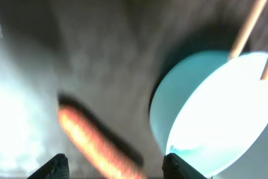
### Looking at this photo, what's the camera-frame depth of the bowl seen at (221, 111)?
206 mm

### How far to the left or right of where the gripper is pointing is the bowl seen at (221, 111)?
114 mm right

